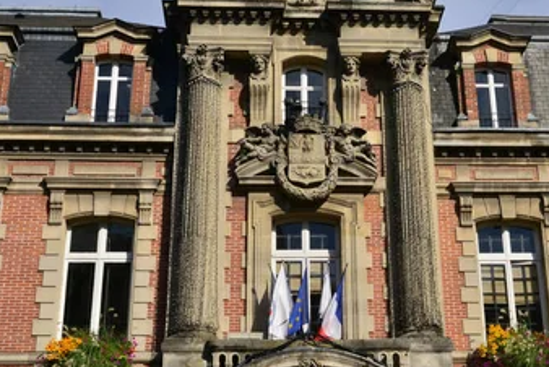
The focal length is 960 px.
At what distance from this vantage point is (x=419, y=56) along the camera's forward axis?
1783 cm

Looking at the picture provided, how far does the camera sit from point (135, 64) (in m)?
18.6

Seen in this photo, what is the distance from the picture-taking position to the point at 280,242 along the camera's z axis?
17181 mm

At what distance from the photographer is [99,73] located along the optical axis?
61.6ft

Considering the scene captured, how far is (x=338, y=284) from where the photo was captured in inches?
645

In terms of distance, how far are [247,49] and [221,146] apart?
195 centimetres

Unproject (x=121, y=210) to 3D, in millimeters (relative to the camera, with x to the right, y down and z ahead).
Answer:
(-2745, 475, 17445)

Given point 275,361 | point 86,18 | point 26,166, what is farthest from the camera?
point 86,18

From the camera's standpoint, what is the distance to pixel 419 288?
16.1 metres

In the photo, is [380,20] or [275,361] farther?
[380,20]

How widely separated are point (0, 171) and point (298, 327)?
6.28 meters

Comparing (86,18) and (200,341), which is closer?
(200,341)

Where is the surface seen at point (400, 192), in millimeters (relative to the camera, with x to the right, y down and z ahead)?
(2217, 159, 16822)

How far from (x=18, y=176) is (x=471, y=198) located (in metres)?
8.25

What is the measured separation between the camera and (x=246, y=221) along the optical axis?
1700 centimetres

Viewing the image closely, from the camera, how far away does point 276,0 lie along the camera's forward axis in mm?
17903

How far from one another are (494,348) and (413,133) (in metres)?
4.03

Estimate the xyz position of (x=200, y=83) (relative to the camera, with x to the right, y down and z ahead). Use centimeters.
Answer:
(-135, -183, 1765)

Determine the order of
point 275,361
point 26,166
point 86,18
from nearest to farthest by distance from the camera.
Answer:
point 275,361
point 26,166
point 86,18

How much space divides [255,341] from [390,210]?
3488 millimetres

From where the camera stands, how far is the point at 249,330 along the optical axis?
16286mm

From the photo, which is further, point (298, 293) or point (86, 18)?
point (86, 18)

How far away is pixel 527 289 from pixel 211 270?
570 cm
